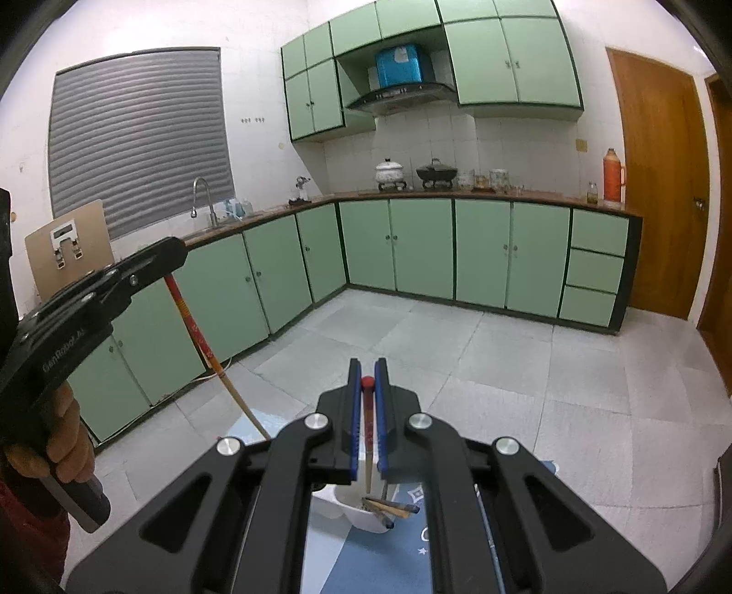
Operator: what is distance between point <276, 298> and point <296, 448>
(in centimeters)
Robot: 181.1cm
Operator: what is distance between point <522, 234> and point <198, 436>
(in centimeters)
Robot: 204.7cm
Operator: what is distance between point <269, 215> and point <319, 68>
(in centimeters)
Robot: 140.4cm
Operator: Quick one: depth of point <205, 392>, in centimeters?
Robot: 135.1cm
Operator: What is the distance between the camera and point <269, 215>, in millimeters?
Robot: 1648mm
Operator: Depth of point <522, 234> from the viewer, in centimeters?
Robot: 142.5cm
